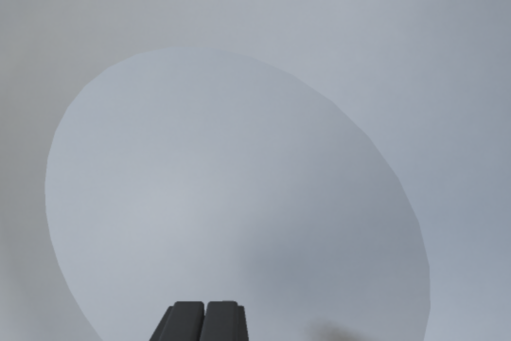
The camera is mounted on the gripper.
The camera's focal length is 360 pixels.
1. How big is the sideways gap from the hand to the plate at column 239, row 167, and which way? Use centimetres.
0.9 right
2. In gripper-forward terms, how far away is the spot at pixel column 119, row 123 from the tips? Use centimetres. Number only.
1.8
3. Measured only along the gripper's pointing direction, how far away from the fingertips is the spot at pixel column 115, row 288? Use centimetres. Number only.
3.7
4. Looking down from my wrist, is the spot at pixel column 170, row 114 off to my left?
yes
5. What's the depth to the plate at column 239, row 167? Use centimetres. Number only.
9.8
6. How far forward of the tool tip is the spot at pixel column 170, row 114, along the tool axis? Use centimetres. Number only.
1.0
7. For the hand to aim right at the spot at pixel column 170, row 114, up or down according to its camera?
up
8. As the gripper's camera sees it, which way, up or down, to aim at the plate at column 239, row 167?
up
